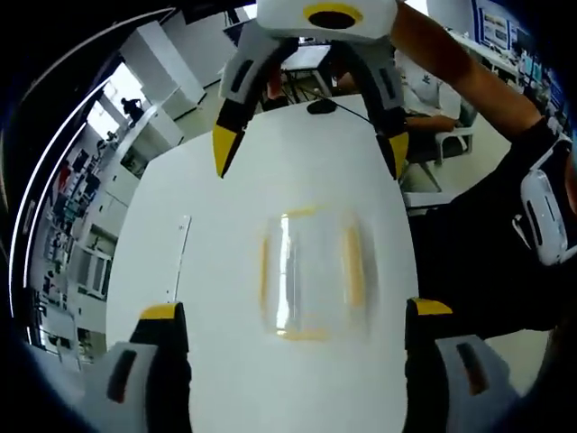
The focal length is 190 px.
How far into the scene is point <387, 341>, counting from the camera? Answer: 24.6 cm.
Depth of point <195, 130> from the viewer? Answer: Somewhere near 251.2 cm.
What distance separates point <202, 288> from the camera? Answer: Estimated at 39.8 cm.
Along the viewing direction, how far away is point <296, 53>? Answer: 61.0 cm.
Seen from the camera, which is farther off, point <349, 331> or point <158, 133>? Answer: Farther: point <158, 133>
